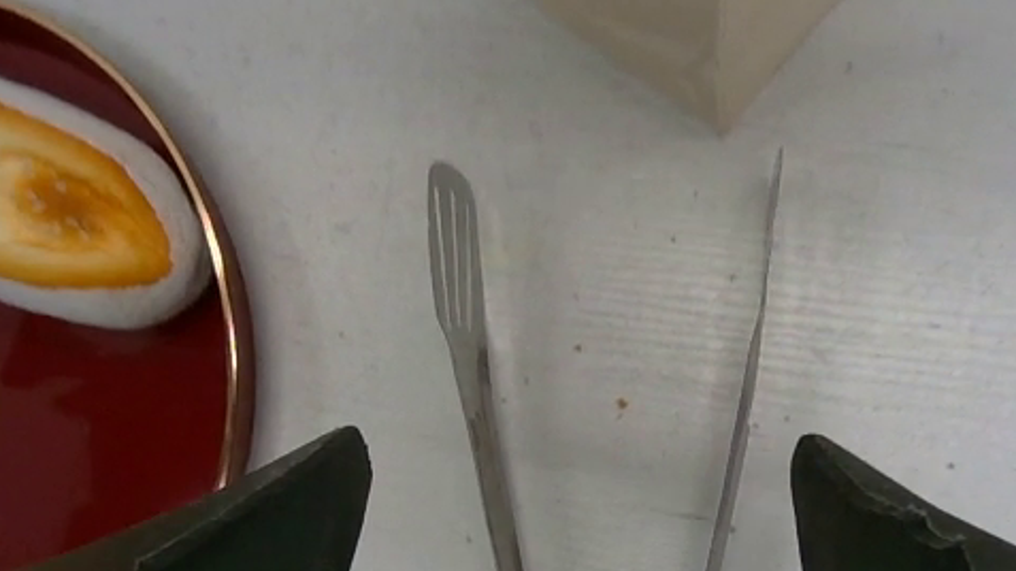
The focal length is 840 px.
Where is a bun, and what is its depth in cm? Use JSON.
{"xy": [60, 220], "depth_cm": 26.7}
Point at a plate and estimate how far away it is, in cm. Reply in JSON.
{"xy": [73, 433], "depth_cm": 31.1}
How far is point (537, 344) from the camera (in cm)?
29.0
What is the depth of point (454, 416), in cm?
29.3
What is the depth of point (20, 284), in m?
0.27
